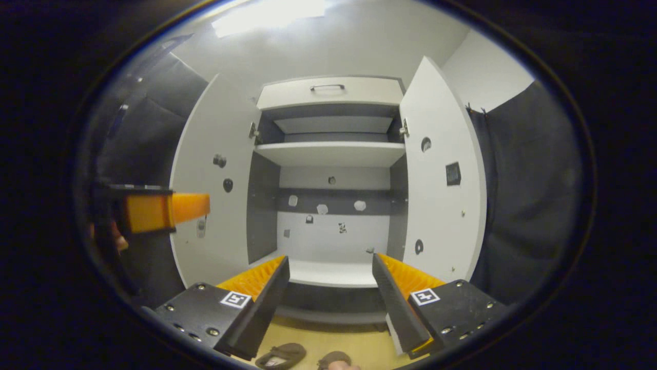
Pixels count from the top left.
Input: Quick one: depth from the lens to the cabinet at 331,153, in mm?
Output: The cabinet at 331,153 sits about 535 mm away.
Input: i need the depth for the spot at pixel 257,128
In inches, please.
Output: I'd say 19.3 in.
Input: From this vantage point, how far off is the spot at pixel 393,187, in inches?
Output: The spot at pixel 393,187 sits about 24.7 in away.
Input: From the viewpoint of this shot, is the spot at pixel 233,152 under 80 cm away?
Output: Yep
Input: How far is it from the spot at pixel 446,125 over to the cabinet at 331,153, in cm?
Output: Best guess: 37.5 cm.
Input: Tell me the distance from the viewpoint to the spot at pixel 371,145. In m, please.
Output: It's roughly 0.448 m from the lens.
